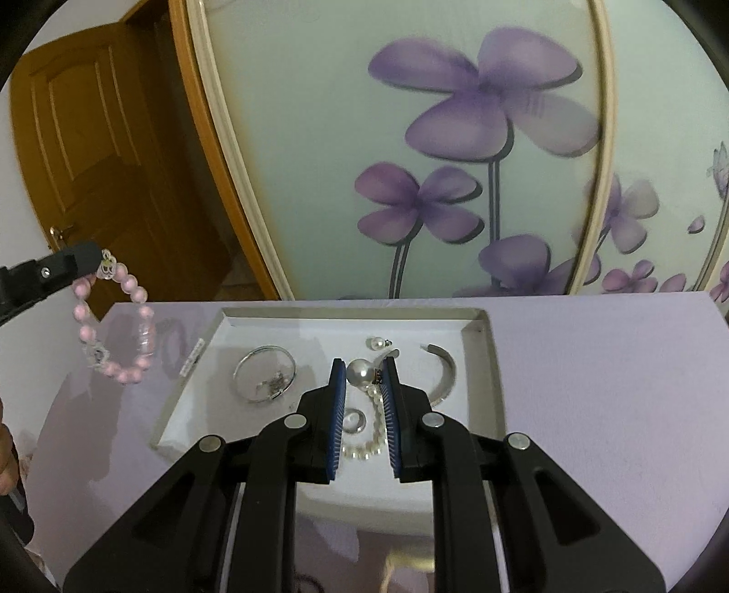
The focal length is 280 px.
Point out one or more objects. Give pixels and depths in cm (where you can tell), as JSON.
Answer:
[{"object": "glossy pearl necklace", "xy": [377, 426]}, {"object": "white tray", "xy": [488, 365], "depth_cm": 21.7}, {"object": "pink bead bracelet", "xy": [116, 319]}, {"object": "lilac table", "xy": [592, 365], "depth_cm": 19.7}]

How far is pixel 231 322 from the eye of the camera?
0.315 m

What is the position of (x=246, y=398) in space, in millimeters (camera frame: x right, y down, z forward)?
(-113, 98, 241)

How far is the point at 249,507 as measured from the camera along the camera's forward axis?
44mm

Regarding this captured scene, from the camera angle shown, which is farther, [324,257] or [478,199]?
[324,257]

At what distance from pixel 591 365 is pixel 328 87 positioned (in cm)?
58.7

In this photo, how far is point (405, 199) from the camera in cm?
56.6

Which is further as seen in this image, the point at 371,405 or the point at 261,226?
the point at 261,226

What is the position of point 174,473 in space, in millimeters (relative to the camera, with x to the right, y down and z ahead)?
(-47, 44, 48)

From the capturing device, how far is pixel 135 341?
1.101 feet

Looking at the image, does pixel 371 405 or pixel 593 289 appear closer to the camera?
pixel 371 405

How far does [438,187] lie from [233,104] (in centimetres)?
48.1

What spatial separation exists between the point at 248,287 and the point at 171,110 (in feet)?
4.456

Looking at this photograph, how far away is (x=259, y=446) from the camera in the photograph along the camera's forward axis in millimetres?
65

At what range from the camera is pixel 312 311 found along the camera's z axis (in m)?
0.292

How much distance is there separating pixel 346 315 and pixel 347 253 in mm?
421

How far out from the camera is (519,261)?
0.614 meters

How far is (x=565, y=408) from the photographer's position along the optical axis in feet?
0.584
